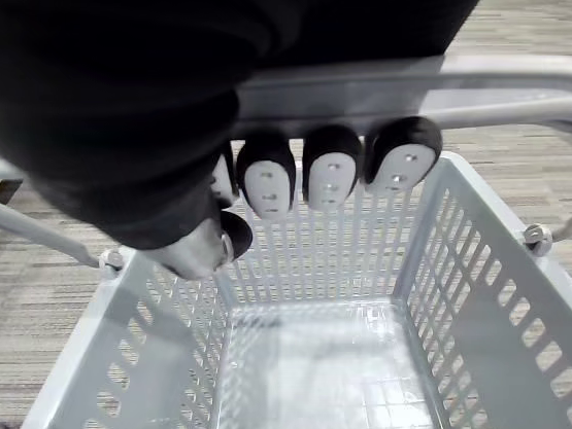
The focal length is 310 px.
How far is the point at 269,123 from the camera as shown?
77mm

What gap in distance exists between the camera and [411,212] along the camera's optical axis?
12.20 inches

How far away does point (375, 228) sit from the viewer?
1.063 feet

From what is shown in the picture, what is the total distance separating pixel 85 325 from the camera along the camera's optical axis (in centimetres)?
16.0

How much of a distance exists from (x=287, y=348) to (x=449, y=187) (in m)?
0.242

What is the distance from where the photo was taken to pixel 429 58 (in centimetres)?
6.7

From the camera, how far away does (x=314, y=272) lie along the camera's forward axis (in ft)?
1.194

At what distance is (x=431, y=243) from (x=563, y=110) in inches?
10.32

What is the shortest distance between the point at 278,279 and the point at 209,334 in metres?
0.099

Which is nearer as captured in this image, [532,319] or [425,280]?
[532,319]

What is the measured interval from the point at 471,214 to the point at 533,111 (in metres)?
0.186

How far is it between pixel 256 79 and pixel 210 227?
3.8 cm

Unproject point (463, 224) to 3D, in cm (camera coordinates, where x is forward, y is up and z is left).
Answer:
(24.5, -0.8, -13.5)

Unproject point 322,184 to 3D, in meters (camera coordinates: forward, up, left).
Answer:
(0.085, 0.008, -0.010)

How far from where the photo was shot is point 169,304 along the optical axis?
9.81 inches

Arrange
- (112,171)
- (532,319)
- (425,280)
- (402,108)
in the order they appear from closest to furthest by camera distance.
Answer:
(112,171)
(402,108)
(532,319)
(425,280)

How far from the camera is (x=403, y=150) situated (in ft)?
0.249

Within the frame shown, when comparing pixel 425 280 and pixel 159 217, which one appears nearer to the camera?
pixel 159 217

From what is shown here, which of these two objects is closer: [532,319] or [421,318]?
[532,319]

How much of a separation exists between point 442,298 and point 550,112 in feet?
0.858

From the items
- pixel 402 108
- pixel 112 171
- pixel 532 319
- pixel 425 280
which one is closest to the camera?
pixel 112 171

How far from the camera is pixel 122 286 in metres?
0.184

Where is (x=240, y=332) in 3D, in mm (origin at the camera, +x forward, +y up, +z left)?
(371, -143, 55)
